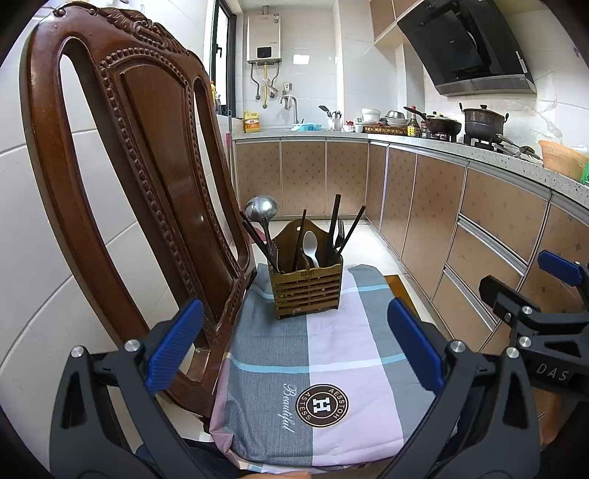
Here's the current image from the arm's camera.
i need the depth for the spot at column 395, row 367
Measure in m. 0.316 m
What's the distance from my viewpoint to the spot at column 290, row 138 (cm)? 171.1 cm
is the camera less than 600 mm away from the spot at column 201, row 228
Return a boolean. true
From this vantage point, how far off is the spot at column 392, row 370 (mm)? 313 mm
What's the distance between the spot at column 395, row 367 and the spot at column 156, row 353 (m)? 0.387 m
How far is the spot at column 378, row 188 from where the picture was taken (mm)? 1627 mm
